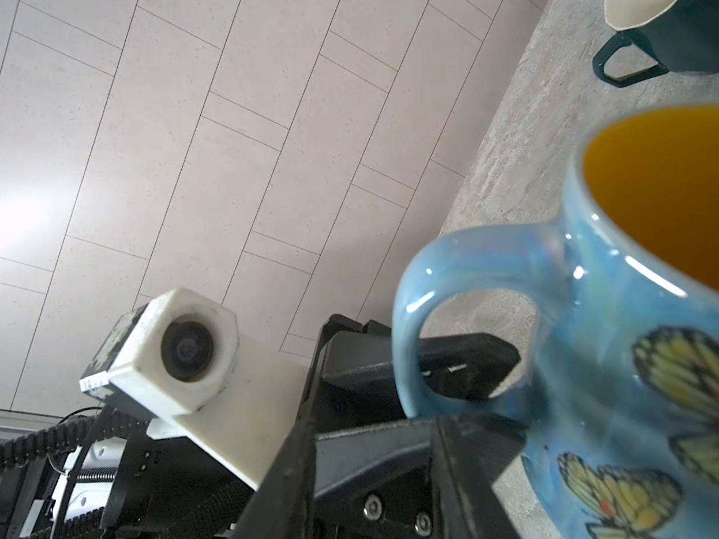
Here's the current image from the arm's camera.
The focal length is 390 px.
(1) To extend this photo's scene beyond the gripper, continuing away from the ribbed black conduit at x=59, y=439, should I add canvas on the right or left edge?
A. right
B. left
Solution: A.
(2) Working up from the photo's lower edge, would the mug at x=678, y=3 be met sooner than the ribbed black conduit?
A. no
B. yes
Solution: A.
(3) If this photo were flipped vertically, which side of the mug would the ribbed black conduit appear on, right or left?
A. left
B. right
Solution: A.
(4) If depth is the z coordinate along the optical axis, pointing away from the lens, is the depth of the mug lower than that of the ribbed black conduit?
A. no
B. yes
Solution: A.
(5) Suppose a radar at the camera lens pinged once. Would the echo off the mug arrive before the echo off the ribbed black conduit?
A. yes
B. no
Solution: B.
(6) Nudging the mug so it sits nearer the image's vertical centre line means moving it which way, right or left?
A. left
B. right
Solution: A.
